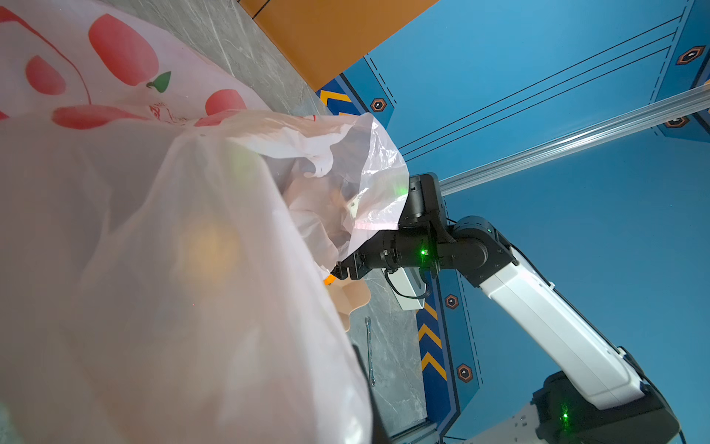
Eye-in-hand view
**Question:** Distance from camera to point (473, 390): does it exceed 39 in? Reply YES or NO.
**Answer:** NO

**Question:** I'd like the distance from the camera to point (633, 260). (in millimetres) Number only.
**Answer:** 641

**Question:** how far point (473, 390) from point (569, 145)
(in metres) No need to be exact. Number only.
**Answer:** 0.78

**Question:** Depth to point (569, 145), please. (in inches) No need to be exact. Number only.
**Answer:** 32

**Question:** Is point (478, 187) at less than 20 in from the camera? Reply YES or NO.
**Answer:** NO

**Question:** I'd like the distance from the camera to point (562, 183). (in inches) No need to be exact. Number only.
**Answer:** 31

